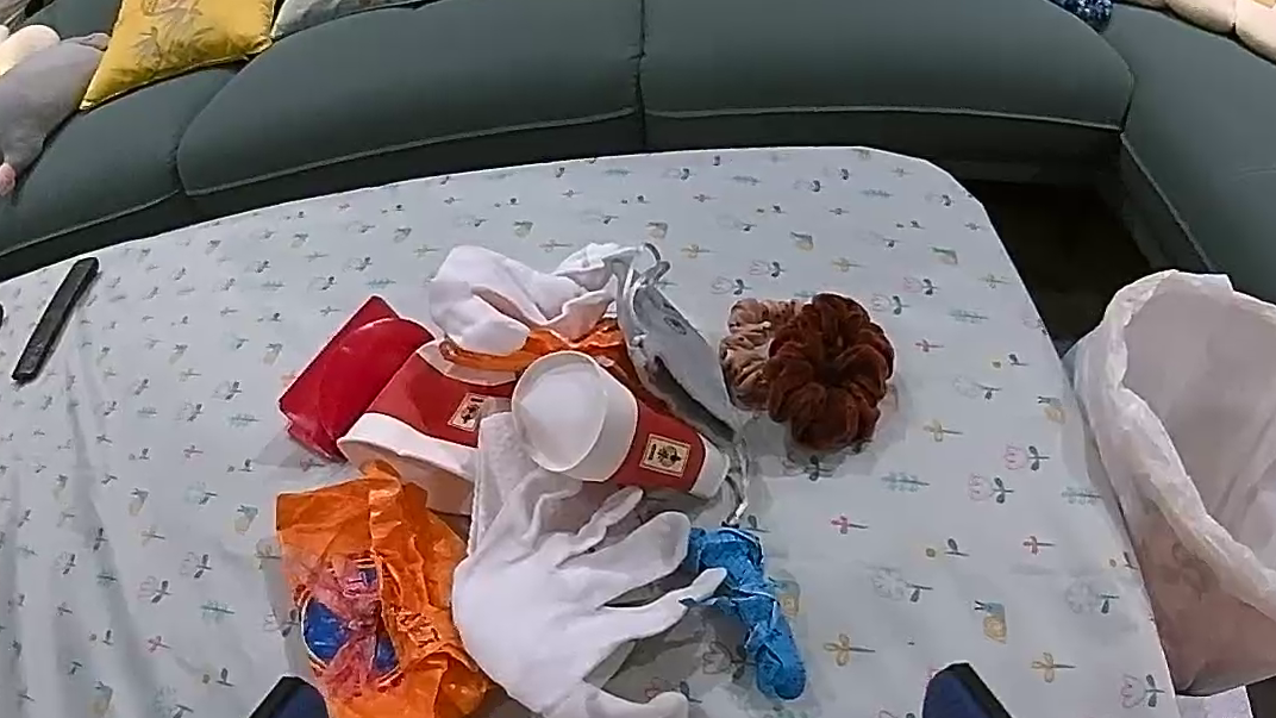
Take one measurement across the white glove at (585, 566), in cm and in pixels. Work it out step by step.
Real size ≈ 9.9 cm
Endpoints: (511, 696), (630, 489)
Apparent size = sqrt((630 - 511)^2 + (696 - 489)^2) = 239 px
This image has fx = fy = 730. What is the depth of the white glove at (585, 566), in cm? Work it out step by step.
Depth = focal length * real size / apparent size = 730 * 9.9 / 239 = 30.2 cm
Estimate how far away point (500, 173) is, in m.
0.555
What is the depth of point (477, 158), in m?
0.890
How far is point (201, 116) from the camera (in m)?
0.917
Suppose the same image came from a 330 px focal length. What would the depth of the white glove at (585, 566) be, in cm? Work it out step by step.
Depth = focal length * real size / apparent size = 330 * 9.9 / 239 = 13.7 cm
